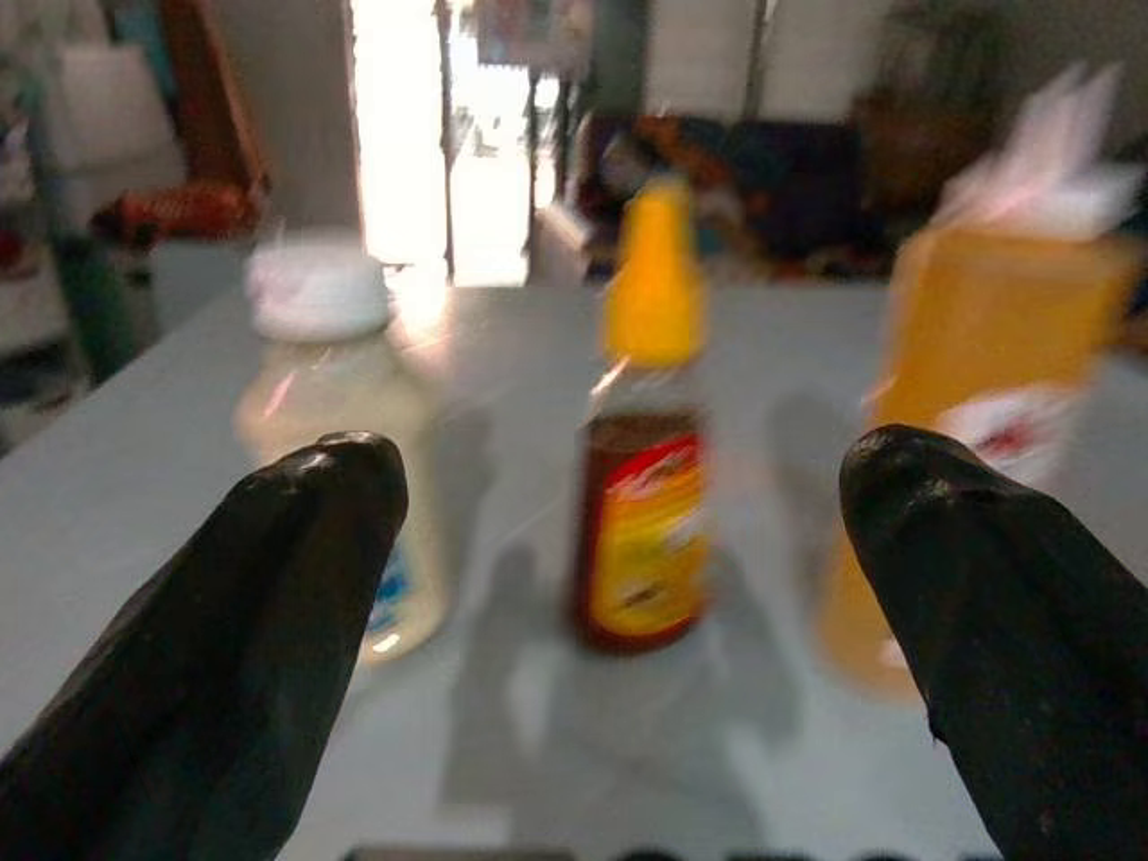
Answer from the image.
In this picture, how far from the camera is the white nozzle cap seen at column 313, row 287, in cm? Close to 20.0 cm.
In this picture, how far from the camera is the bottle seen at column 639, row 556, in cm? Close to 24.6 cm.
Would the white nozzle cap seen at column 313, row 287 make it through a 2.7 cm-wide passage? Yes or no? no
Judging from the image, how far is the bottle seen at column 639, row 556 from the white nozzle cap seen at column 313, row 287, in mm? My estimate is 133 mm.
